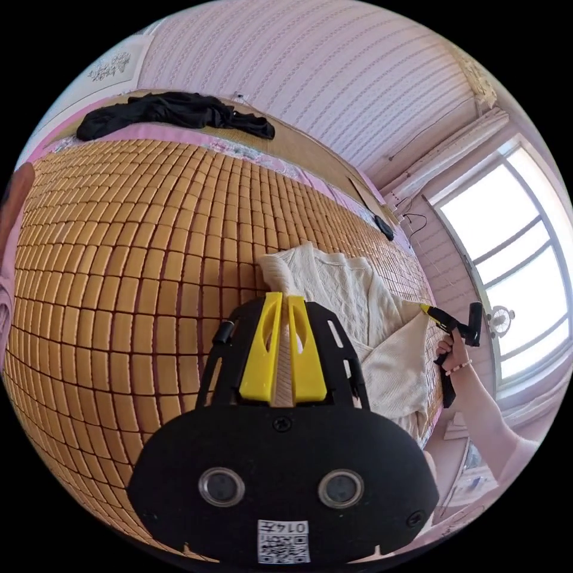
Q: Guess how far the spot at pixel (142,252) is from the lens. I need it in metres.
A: 0.161 metres.
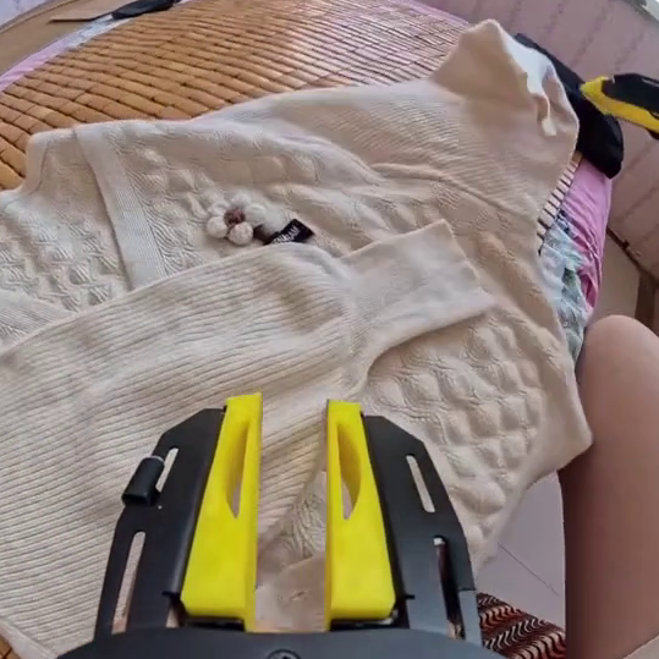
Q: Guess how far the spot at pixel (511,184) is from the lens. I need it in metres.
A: 0.353 metres.
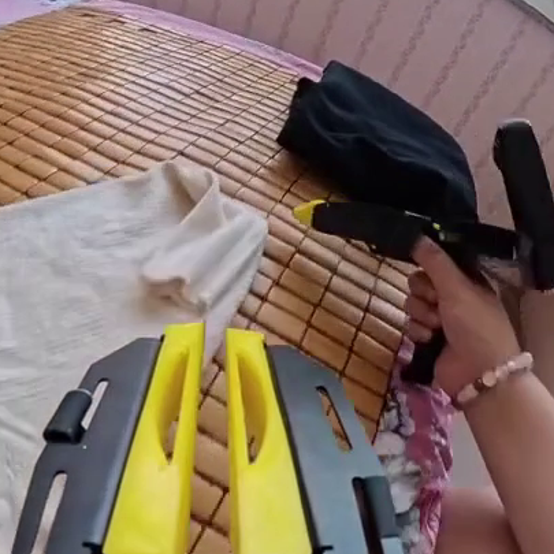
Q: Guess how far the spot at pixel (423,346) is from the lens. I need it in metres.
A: 0.313 metres.
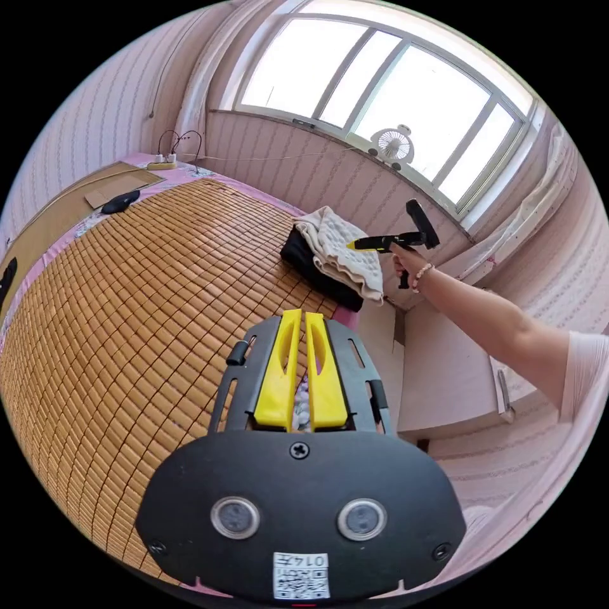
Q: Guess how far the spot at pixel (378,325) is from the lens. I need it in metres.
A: 1.475 metres.
